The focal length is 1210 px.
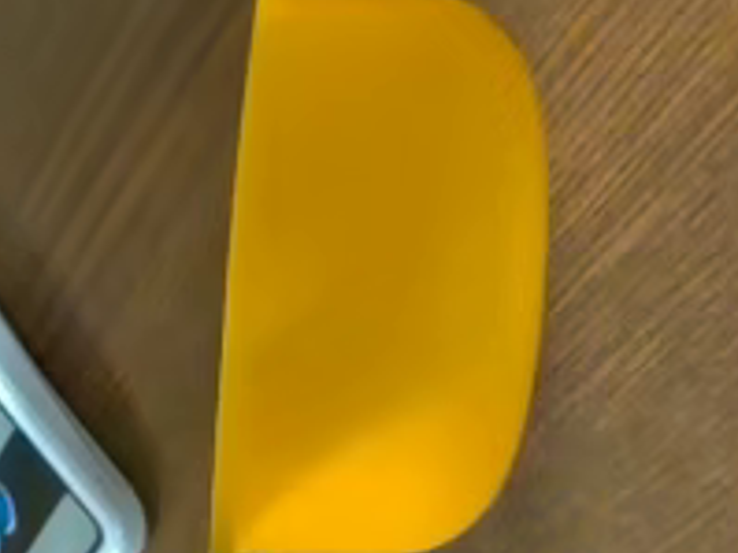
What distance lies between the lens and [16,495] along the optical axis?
0.34 metres

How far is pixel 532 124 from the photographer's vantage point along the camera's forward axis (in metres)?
0.23

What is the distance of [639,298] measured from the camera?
9.17 inches

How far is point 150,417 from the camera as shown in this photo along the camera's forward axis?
0.33m

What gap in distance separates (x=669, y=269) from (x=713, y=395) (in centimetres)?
2.4

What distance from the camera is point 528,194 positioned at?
230mm

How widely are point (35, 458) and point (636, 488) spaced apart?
16.8cm

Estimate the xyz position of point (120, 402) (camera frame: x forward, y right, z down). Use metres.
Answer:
(0.332, -0.070, 0.035)

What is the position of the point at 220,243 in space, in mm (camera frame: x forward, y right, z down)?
(297, -37, -9)

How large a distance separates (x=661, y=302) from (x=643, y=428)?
25 millimetres

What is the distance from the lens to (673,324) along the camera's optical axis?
23.0cm

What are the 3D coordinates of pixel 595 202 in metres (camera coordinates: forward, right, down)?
(0.235, 0.042, -0.014)

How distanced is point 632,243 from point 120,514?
161mm

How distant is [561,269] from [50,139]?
162 mm

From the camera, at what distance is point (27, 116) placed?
33.8 centimetres

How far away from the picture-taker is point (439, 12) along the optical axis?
227 millimetres

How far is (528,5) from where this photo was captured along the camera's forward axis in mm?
236
